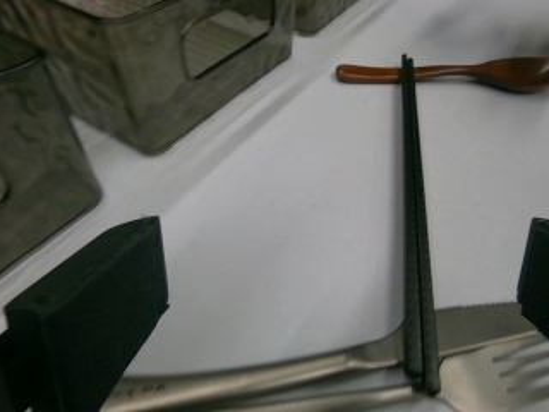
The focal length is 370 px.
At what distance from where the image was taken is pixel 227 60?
0.750ft

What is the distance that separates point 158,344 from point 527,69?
1.011 feet

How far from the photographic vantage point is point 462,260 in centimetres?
17.7

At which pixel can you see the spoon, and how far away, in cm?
[469,72], 27.0 cm

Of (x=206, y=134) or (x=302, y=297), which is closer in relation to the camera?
(x=302, y=297)

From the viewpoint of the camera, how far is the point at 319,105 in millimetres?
254

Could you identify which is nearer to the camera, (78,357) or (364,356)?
(78,357)

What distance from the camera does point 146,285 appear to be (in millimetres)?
85

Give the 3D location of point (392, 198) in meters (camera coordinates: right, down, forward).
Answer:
(0.066, -0.004, 0.203)

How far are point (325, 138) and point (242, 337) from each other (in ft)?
0.435

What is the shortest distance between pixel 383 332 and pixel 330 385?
0.033 m

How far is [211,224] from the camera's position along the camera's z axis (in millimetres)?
189

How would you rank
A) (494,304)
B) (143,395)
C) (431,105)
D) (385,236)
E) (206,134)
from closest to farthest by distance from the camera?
(143,395) → (494,304) → (385,236) → (206,134) → (431,105)

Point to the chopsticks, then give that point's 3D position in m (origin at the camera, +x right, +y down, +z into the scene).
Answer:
(414, 213), at (0.073, 0.004, 0.187)

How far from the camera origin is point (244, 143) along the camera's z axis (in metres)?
0.228

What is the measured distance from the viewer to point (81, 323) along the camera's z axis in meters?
0.065

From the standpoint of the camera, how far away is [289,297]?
0.164 metres

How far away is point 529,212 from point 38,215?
247mm

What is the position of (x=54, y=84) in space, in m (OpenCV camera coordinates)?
(-0.085, -0.047, 0.152)
